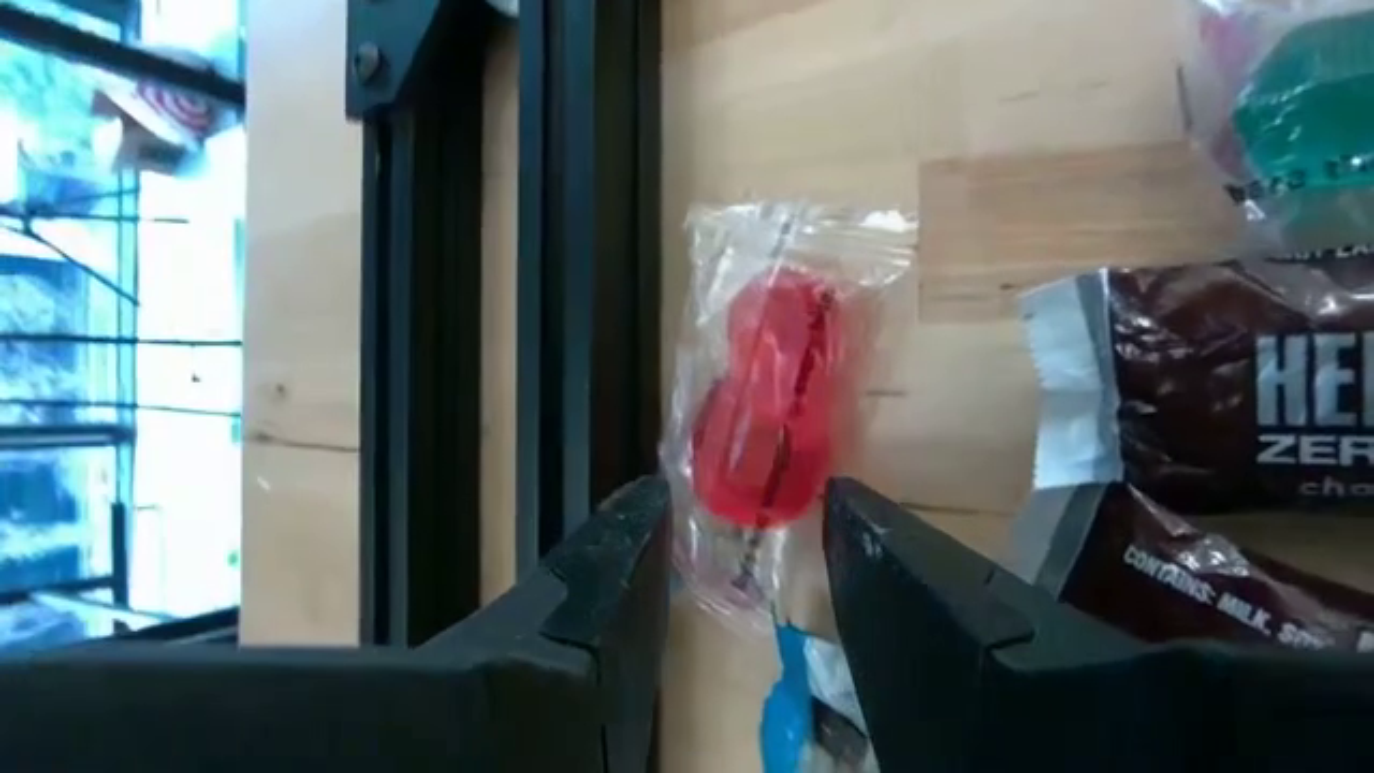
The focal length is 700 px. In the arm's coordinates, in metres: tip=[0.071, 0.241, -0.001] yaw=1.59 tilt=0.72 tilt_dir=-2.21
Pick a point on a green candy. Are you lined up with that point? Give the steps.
Green candy: at (1297, 97)
Spot straight below the gripper: (778, 510)
Offset right in the image ≈ 0.068 m
Offset up in the image ≈ 0.048 m
Image right, in the arm's axes = (cos(yaw), sin(yaw)) = (cos(1.59), sin(1.59)) = (-0.019, 1.000)
Image up, in the arm's axes = (-sin(yaw), cos(yaw)) = (-1.000, -0.019)
Move = offset right × image right + offset up × image up = 0.068 × (-0.019, 1.000) + 0.048 × (-1.000, -0.019) = (-0.049, 0.067) m
Target = tip + move = (0.071, 0.241) + (-0.049, 0.067) = (0.022, 0.308) m
Length of the move = √((-0.049)² + 0.067²) = 0.083 m
Lined up (within 0.02 m)? 0.083 ≥ 0.02, so no
